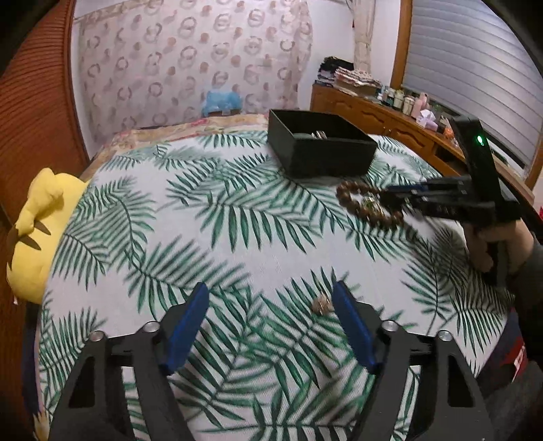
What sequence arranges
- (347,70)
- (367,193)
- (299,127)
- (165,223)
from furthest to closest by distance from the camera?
1. (347,70)
2. (299,127)
3. (367,193)
4. (165,223)

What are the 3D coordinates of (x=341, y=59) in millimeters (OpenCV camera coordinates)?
(724, -1756, 1506)

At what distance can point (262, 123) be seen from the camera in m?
1.234

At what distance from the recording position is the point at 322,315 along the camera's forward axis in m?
0.143

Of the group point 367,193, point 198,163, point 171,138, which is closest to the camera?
point 367,193

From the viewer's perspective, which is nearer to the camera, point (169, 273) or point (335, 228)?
point (169, 273)

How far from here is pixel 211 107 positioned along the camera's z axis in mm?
1693

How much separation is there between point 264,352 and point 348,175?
0.250 m

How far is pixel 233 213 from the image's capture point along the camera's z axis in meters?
0.209

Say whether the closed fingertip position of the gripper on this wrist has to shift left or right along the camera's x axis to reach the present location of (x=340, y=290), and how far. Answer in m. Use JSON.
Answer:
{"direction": "right", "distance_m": 0.037}

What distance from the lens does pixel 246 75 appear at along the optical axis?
1.618 meters

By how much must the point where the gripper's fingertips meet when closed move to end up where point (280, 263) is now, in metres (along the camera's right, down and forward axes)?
(0.008, -0.008, 0.043)

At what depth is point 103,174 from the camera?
0.825ft

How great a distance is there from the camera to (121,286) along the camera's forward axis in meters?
0.140

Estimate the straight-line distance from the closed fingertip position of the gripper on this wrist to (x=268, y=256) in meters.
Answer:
0.048

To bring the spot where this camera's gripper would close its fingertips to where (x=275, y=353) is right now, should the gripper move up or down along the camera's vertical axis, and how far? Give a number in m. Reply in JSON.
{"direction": "down", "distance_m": 0.047}

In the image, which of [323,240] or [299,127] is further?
[299,127]

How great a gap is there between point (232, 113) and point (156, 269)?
1970 millimetres

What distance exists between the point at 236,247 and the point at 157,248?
0.074 meters

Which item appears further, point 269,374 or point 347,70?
point 347,70

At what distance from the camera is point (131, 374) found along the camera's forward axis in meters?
0.094

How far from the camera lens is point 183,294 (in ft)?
0.475

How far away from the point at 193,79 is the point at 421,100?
6.410 feet

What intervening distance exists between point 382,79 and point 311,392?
231.4cm

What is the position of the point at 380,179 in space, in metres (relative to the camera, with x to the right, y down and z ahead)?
(0.170, -0.080, 0.286)

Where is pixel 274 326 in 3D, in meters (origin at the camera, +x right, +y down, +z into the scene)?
(0.002, 0.067, 0.136)

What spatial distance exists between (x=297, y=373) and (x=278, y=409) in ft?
0.094
